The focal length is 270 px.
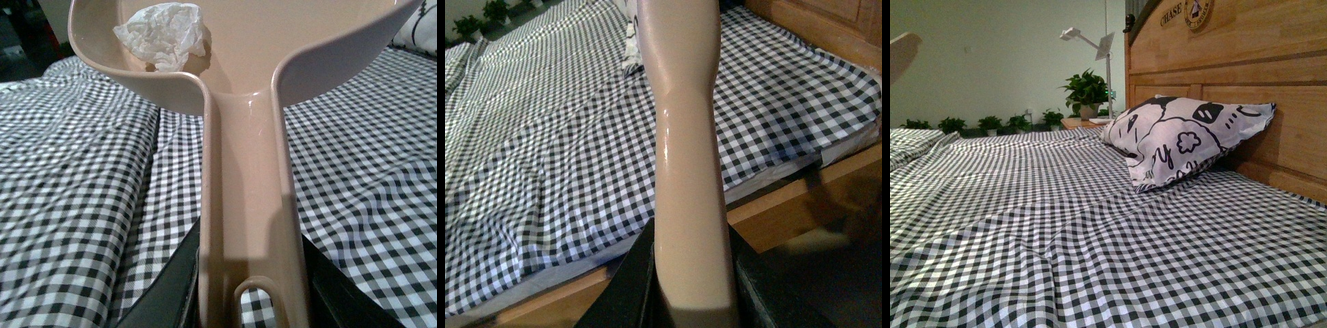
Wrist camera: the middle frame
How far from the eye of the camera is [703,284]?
0.242ft

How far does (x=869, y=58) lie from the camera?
0.404 metres

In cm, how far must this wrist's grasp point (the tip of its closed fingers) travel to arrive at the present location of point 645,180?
33.5

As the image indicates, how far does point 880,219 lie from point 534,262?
2.318 ft

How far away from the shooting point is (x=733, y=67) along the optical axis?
0.521 m

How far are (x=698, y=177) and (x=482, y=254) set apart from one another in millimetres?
508

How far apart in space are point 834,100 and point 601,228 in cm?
39.0

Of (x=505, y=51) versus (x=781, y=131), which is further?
(x=505, y=51)

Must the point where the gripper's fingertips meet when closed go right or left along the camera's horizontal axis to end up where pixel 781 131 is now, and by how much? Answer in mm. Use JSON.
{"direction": "right", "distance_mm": 164}

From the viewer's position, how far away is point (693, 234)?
79 millimetres

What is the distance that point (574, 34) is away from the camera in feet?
3.232

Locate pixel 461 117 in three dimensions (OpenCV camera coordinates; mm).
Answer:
(-666, -164, 889)

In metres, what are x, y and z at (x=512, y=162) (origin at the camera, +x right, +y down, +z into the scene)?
(-0.334, -0.009, 0.599)

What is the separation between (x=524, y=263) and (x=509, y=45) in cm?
114.8

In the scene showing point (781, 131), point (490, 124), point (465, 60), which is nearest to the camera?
point (781, 131)

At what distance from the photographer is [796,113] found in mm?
399

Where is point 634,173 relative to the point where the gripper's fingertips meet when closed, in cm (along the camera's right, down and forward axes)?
(-5.6, -1.1, 34.9)

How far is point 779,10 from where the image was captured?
1.837ft

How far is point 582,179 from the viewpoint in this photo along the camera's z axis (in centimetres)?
48.3

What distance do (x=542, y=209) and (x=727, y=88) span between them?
0.395 metres

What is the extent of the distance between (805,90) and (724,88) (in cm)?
13.6

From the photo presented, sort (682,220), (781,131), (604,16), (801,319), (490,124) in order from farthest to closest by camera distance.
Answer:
(604,16)
(490,124)
(781,131)
(682,220)
(801,319)

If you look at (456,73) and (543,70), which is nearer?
(543,70)

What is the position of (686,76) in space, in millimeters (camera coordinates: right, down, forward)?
(9, -34, 103)

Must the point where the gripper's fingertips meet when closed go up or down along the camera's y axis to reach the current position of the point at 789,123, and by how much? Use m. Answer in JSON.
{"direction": "up", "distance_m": 0.087}

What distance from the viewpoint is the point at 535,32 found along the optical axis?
117.9 centimetres

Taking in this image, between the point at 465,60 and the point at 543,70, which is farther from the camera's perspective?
the point at 465,60
